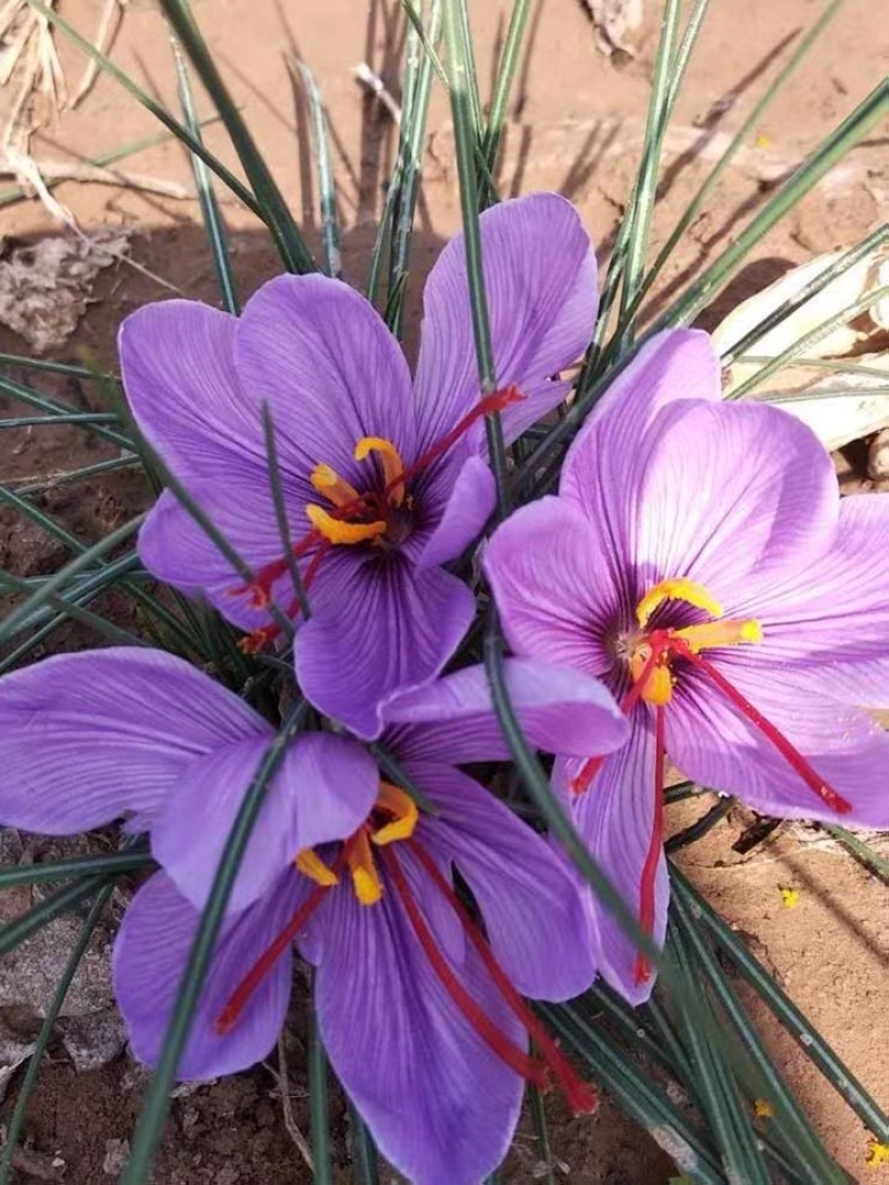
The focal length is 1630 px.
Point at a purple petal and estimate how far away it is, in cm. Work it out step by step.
Position in the image: (622, 847)
Edge pixels: (629, 1002), (637, 708)
Span in the image = √((637 − 629)² + (1002 − 708)²) = 294 px
True span ≈ 2.9 cm
Depth = focal length × true span / span in the image = 1630 × 2.9 / 294 = 16.1 cm
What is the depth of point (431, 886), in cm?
15.9
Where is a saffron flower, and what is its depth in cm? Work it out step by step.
Position in the image: (352, 449)
Edge pixels: (219, 605), (561, 198)
Span in the image = √((561 − 219)² + (605 − 198)²) = 532 px
True span ≈ 5.5 cm
Depth = focal length × true span / span in the image = 1630 × 5.5 / 532 = 16.9 cm
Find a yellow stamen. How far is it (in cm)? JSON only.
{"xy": [721, 633], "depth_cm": 16.2}
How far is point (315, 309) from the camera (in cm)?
17.1
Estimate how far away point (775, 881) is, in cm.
21.2
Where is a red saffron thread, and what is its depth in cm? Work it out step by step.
Position in the image: (652, 850)
Edge pixels: (640, 985), (661, 705)
Span in the image = √((661 − 640)² + (985 − 705)²) = 281 px
True span ≈ 2.6 cm
Depth = focal length × true span / span in the image = 1630 × 2.6 / 281 = 15.1 cm
